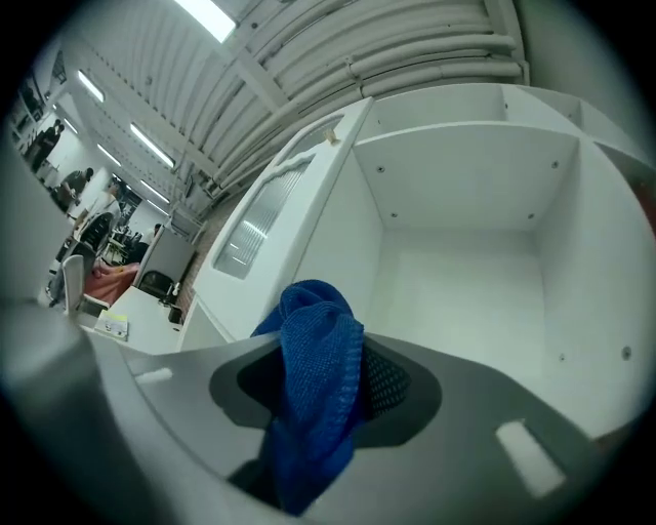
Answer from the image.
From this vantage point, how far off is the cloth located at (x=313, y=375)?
Roughly 67 mm.
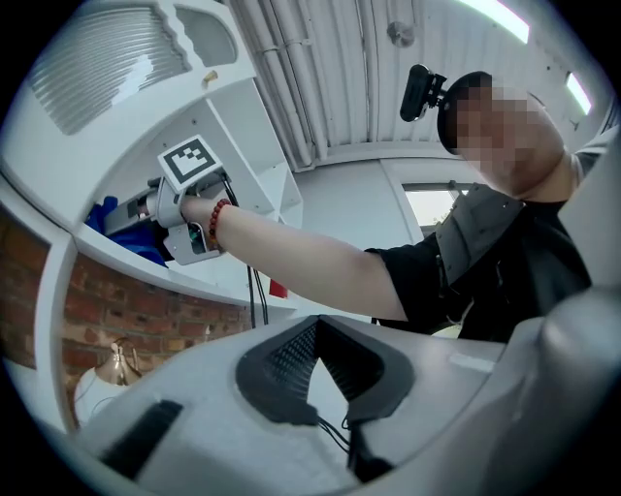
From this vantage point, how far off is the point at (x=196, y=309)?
Roughly 436 mm.
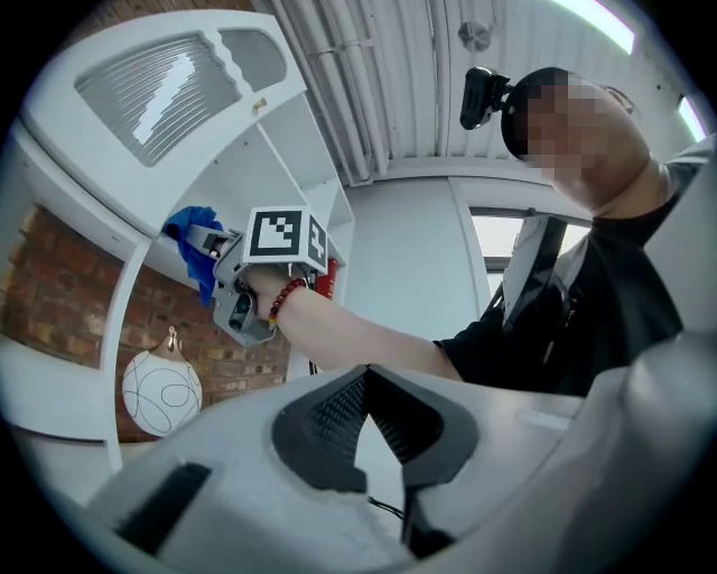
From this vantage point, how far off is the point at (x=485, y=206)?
Roughly 1547 mm.
